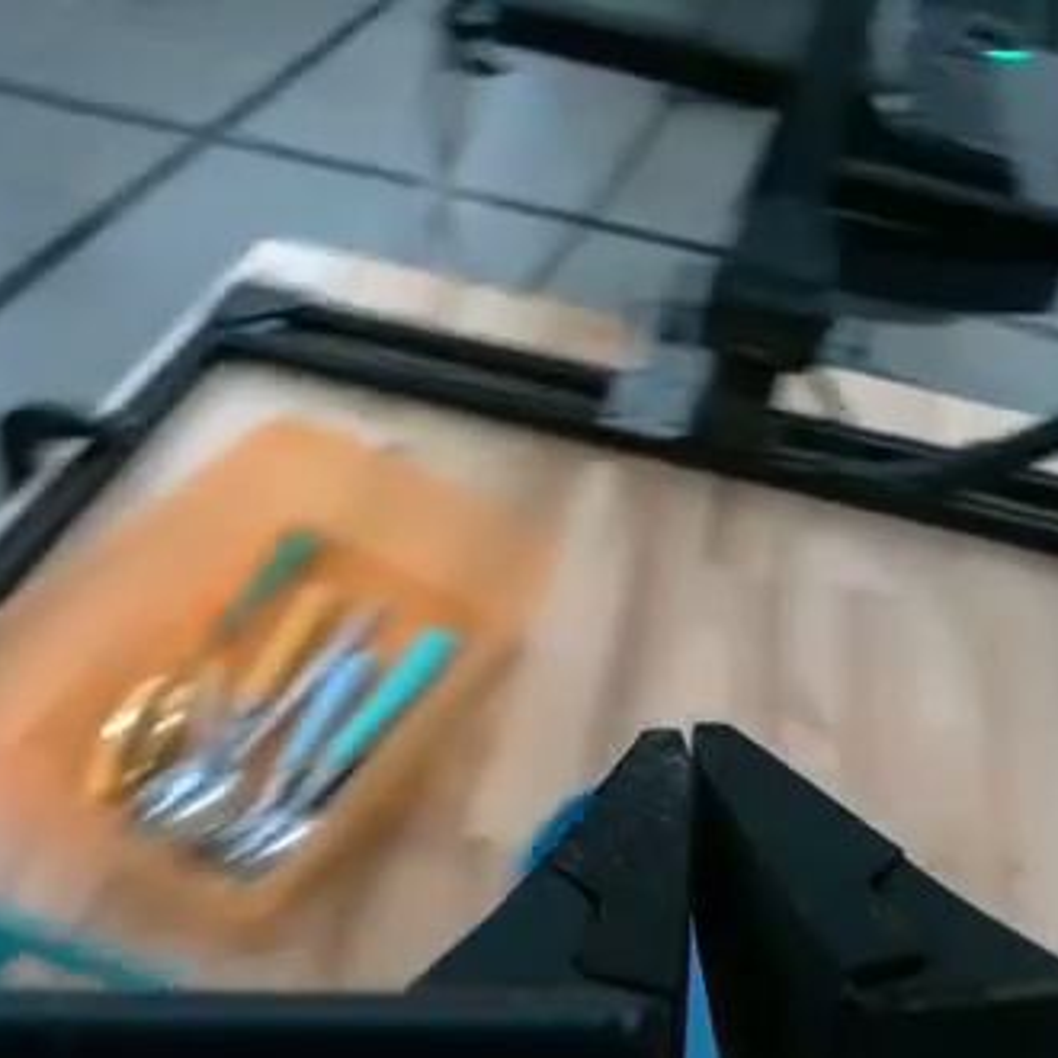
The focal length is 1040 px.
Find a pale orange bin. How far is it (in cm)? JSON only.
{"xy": [431, 549], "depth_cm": 62.3}
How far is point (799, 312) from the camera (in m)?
0.593
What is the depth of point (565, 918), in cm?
6.6
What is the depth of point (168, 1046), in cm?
3.5
